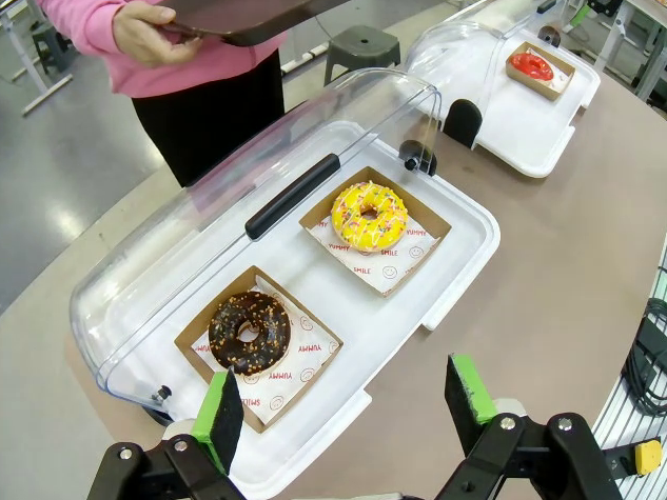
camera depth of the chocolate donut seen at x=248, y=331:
0.409 m.
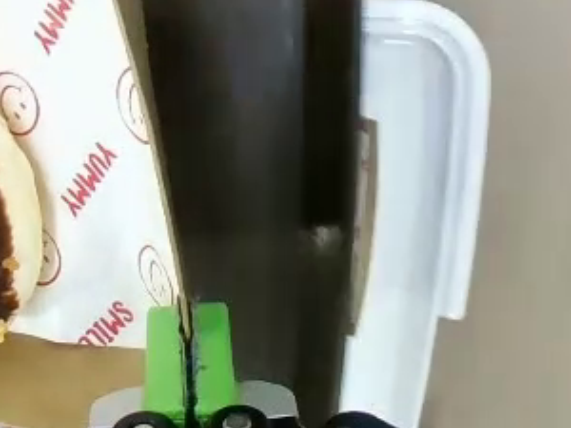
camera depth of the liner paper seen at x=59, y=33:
0.159 m.
